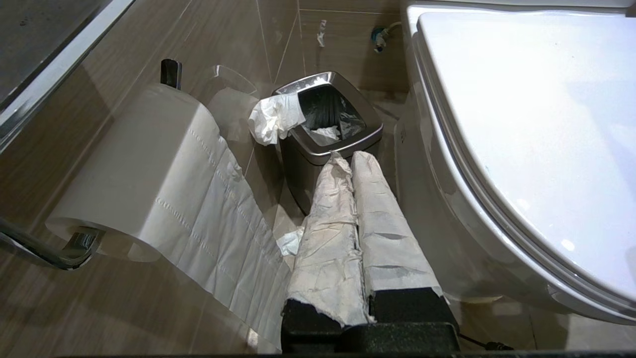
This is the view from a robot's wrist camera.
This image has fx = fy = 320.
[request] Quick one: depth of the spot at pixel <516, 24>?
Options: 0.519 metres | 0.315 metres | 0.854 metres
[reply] 0.519 metres
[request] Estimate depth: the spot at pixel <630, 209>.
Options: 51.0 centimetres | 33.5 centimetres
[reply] 33.5 centimetres
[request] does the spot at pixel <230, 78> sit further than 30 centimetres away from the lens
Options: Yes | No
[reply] Yes
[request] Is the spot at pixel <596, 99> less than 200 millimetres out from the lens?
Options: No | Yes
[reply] No
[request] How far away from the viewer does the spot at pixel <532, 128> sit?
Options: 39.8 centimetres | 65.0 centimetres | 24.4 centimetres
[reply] 39.8 centimetres
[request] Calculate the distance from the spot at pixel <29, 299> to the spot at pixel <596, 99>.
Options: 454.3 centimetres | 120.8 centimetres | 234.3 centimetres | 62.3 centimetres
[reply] 62.3 centimetres
